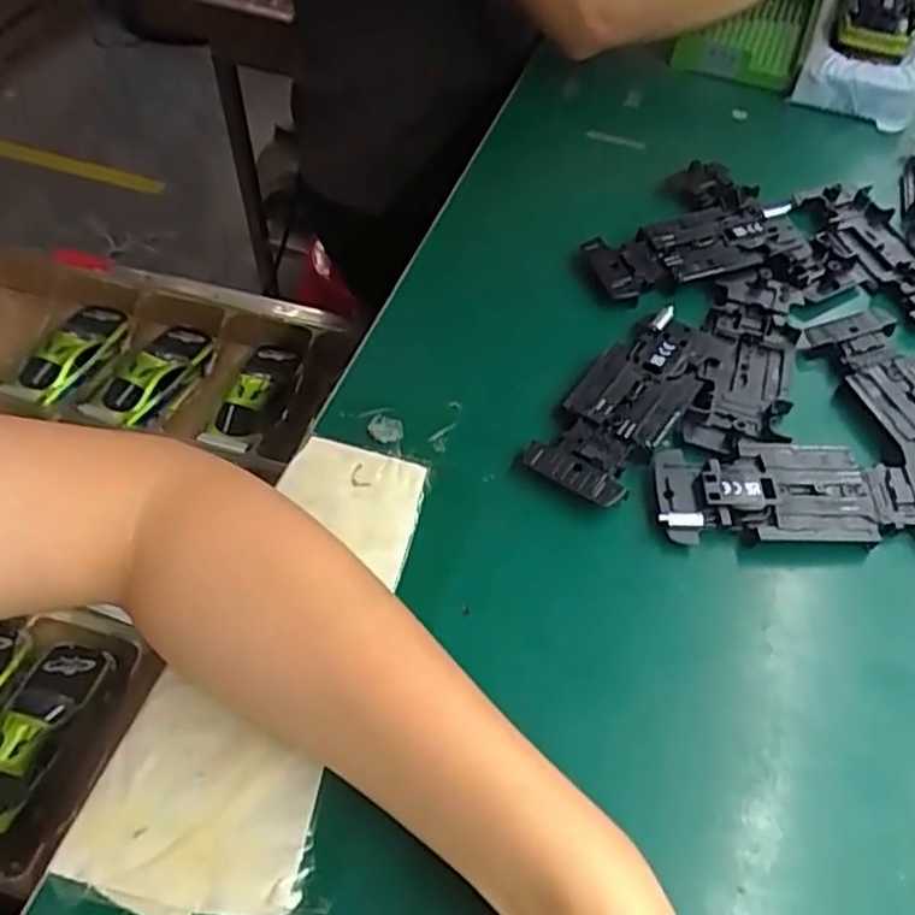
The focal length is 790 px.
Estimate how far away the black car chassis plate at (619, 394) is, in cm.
36.7
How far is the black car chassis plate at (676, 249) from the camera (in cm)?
43.6
